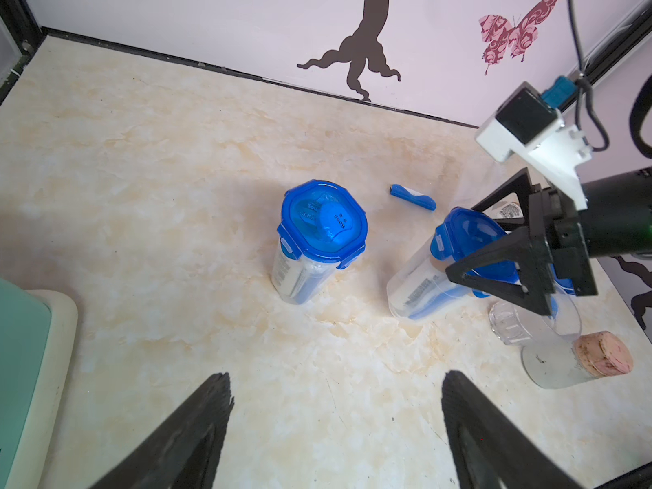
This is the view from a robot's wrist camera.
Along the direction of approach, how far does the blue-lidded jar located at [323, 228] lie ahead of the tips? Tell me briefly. 16.2 cm forward.
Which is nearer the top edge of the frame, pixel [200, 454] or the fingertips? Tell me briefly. The fingertips are nearer the top of the frame than pixel [200, 454].
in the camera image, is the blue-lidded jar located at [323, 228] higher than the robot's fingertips Yes.
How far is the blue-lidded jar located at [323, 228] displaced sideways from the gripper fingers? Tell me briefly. Best guess: 0.9 cm left.
